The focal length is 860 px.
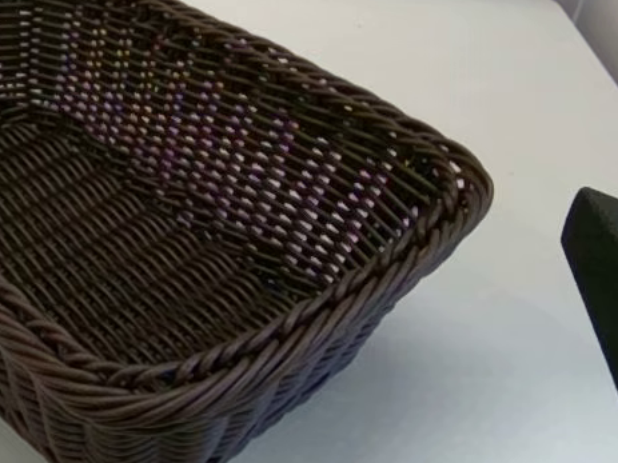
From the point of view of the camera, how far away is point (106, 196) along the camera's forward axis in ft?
1.330

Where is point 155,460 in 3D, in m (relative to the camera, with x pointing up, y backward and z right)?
(-0.066, -0.243, -0.045)

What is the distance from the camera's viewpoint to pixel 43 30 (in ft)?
1.459

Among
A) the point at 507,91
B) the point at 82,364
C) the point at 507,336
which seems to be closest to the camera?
the point at 82,364

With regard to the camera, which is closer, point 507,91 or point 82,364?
point 82,364

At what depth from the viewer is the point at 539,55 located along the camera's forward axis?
0.622 meters

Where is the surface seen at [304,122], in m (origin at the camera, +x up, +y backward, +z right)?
(0.045, -0.359, -0.004)

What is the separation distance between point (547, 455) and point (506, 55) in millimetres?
349

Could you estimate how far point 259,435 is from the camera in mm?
317

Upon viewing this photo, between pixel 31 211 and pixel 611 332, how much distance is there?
1.048 feet

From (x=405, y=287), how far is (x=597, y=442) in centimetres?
11.3

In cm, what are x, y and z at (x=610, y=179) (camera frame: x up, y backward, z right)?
(2.8, -50.0, 15.7)

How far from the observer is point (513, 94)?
56.9 cm

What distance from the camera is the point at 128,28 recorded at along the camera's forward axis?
1.351 feet

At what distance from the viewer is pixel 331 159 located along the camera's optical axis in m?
0.353

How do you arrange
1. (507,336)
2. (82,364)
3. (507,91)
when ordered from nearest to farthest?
1. (82,364)
2. (507,336)
3. (507,91)

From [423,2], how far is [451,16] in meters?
0.030

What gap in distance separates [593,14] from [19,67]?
0.471 metres

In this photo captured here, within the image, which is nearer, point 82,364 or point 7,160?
point 82,364

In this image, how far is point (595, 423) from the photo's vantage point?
0.350m

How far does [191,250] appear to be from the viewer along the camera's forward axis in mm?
384

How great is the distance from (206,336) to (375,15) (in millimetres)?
373
